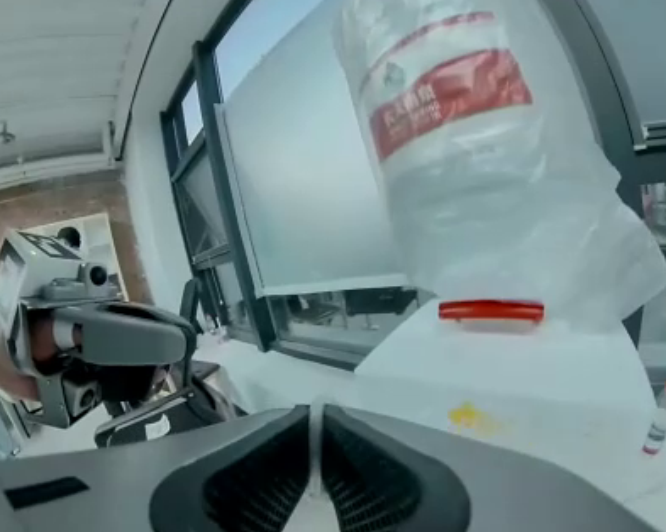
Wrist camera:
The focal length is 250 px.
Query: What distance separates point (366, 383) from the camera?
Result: Roughly 27.3 cm
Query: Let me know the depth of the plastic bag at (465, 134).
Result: Roughly 19.3 cm
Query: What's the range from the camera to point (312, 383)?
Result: Roughly 109.4 cm
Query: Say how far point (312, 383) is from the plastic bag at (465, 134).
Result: Roughly 112.7 cm
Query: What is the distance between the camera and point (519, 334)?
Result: Roughly 22.0 cm
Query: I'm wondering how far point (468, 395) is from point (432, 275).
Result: Roughly 12.9 cm
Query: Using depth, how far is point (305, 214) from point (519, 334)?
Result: Roughly 106.4 cm
